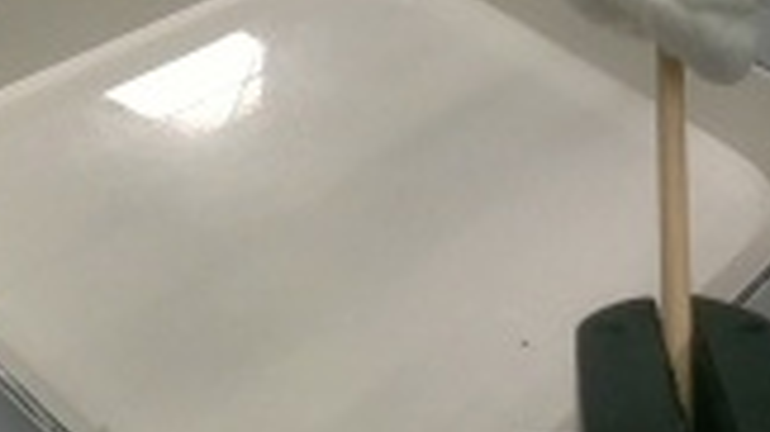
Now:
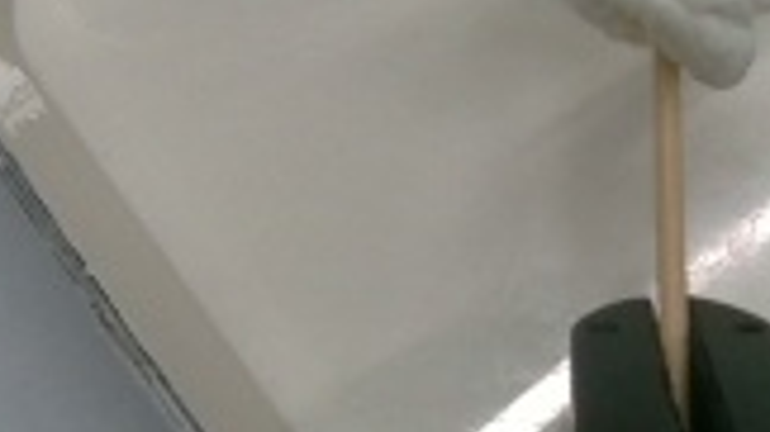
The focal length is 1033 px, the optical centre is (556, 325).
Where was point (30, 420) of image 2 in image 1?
out of view
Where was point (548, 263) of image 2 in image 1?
[272, 305]
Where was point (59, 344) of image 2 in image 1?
out of view
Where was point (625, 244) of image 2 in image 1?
[324, 289]
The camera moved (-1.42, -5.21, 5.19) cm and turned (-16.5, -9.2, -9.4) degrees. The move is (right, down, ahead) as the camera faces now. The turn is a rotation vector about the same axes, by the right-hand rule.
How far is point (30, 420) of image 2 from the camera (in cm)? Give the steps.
In image 1: out of view, so can't triangulate
Estimated depth ≈ 11.0 cm
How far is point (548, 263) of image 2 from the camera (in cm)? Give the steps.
In image 1: (272, 305)
Lens distortion: small
Without the rotation = (272, 305) rotated by (16.5, 9.2, 9.4) degrees = (466, -31)
Disparity in y = -31 - 263 = -294 px
Pixels from centre = -31 - 325 = -356 px
Depth = (focal length * move down - pixels from centre * move ahead) / disparity = (1033 * (-5.21) - (-356) * 5.19) / (-294) = (-5381.93 - (-1847.64)) / (-294) = -3534.29 / (-294) = 12.0 cm
